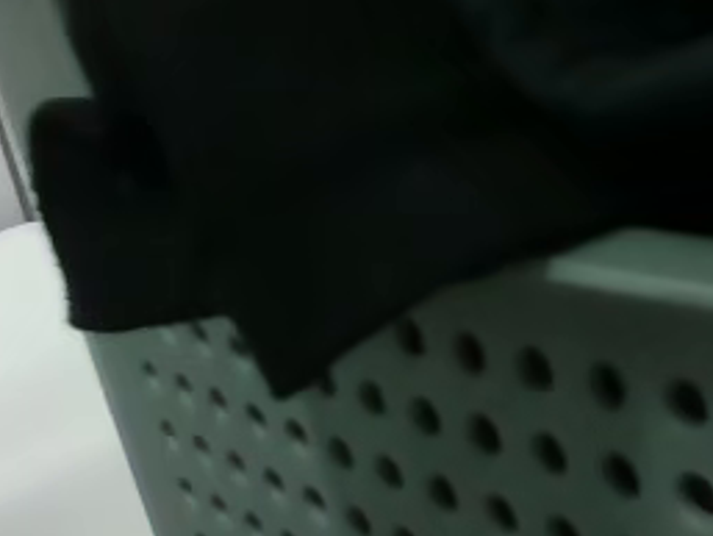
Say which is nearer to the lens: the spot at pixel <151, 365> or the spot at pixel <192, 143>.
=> It looks like the spot at pixel <192, 143> is nearer.
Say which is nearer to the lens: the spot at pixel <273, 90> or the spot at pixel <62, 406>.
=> It looks like the spot at pixel <273, 90> is nearer.
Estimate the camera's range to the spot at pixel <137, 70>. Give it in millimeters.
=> Its depth is about 179 mm.
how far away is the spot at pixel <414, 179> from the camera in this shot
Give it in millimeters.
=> 164 mm.
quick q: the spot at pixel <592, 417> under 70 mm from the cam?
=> No.
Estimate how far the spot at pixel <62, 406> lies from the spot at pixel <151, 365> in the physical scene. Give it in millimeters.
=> I get 381 mm.
